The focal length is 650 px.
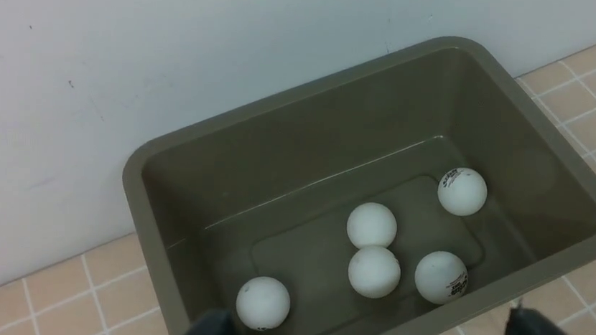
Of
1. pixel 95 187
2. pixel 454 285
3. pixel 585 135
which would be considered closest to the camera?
pixel 454 285

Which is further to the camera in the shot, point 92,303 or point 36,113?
point 92,303

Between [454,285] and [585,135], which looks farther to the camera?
[585,135]

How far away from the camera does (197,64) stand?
0.462m

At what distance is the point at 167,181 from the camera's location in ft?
1.662

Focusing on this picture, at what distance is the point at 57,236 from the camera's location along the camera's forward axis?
1.763 ft

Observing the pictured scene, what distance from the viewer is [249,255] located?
0.538 meters

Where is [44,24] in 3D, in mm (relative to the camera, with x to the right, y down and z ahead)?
(-145, -83, 394)

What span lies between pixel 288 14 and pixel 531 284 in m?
0.247

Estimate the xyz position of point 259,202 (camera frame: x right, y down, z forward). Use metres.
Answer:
(-0.033, 0.031, 0.564)

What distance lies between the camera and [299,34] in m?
0.480

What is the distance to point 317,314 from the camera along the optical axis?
502 millimetres

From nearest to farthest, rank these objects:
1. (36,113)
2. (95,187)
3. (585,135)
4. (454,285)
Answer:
1. (36,113)
2. (454,285)
3. (95,187)
4. (585,135)

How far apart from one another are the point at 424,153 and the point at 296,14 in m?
0.192

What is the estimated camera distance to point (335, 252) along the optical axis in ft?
1.747

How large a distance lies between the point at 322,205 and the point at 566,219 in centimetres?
20.1

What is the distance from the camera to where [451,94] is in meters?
0.560

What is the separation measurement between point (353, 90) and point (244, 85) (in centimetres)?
8.8

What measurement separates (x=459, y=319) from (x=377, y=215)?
0.446ft

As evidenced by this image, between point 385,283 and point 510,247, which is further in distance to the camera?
point 510,247

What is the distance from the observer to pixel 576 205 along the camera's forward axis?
17.78 inches

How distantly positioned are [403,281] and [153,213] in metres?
0.200

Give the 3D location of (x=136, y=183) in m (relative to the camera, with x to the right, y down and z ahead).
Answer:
(-0.116, 0.012, 0.478)
